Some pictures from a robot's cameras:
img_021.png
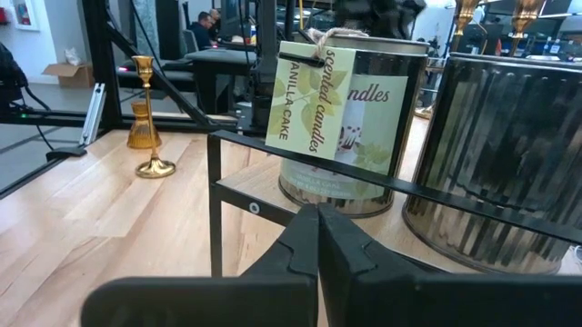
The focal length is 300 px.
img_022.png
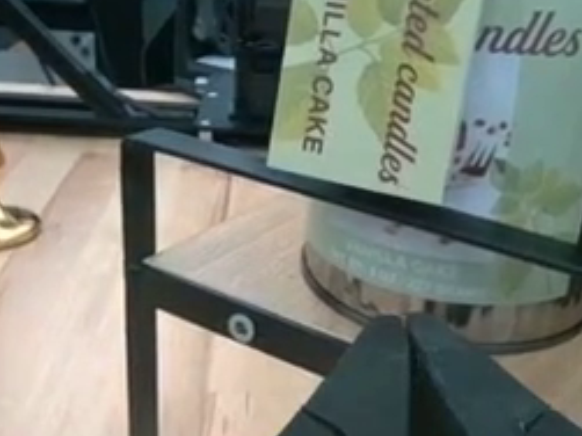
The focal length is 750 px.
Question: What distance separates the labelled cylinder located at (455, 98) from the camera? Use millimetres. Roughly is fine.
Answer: 137 mm or so.

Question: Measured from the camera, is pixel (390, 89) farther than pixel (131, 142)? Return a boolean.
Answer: false

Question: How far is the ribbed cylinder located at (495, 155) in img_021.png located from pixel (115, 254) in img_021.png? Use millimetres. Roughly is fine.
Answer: Straight line: 365 mm.

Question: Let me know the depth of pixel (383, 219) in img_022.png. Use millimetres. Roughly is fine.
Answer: It's roughly 150 mm from the lens.

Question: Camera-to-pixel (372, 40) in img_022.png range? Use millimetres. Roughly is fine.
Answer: About 138 mm.

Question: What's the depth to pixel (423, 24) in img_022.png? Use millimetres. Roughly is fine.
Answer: It's roughly 135 mm from the lens.

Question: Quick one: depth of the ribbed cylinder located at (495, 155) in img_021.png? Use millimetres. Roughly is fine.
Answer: Depth: 123 mm.

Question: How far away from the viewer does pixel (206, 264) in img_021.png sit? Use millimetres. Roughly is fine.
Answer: Around 326 mm.

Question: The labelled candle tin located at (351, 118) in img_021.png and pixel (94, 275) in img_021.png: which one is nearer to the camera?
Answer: That's the labelled candle tin located at (351, 118) in img_021.png.

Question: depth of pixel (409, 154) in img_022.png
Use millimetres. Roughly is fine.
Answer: The depth is 141 mm.

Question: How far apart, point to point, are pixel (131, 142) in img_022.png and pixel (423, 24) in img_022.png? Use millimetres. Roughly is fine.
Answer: Roughly 79 mm.

